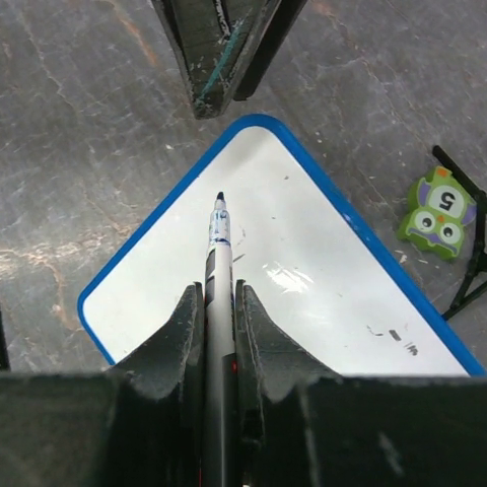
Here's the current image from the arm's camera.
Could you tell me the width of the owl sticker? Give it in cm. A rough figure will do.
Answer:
I'd say 5 cm.
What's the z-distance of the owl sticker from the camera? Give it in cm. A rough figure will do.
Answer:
36 cm, roughly.
